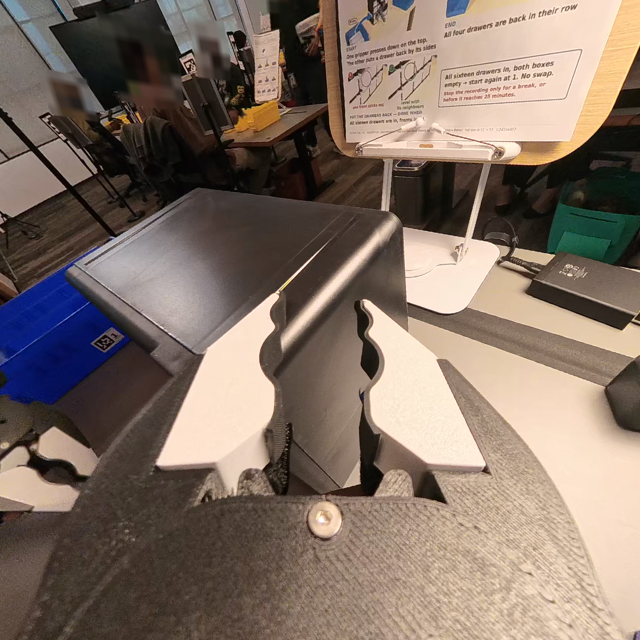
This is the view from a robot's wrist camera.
So how far is the black cabinet at (207, 266) from the white stand at (444, 273)? Give it in centimeters. Return JSON. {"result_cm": 35.3}
Determine whether the black power brick at (593, 288) is positioned at a distance of less than 67 cm from the camera. Return JSON. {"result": true}
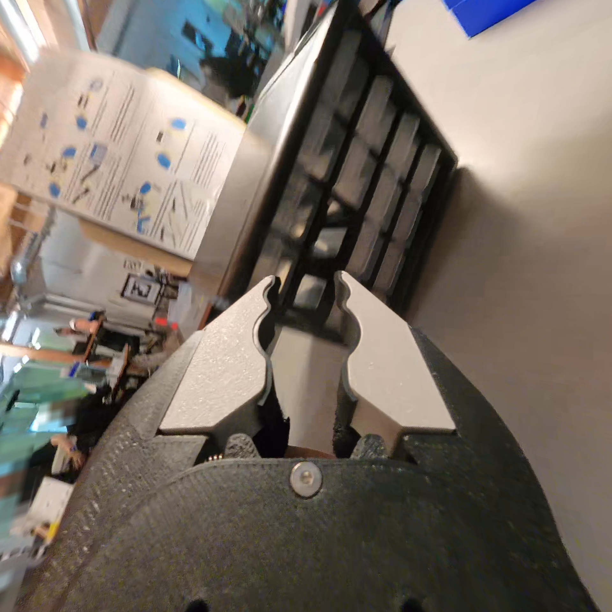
So how far is the black cabinet at (290, 138) from pixel (532, 228)? Give it in centimeters. Return JSON. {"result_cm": 23.2}
Determine whether the black cabinet at (290, 138) is positioned at a distance of less than 7.9 cm from the camera. Return JSON. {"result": false}
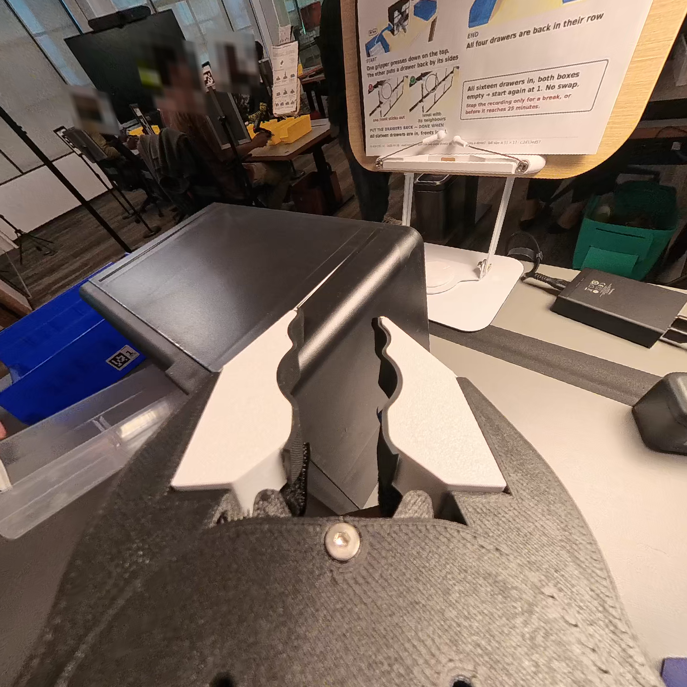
So how far is pixel (81, 264) from the instruction sheet at (494, 86)? Give it in centimeters. Return JSON. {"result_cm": 485.5}
Determine whether the black box at (617, 305) is positioned at a distance of less than 60 cm from the camera. Return JSON. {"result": true}
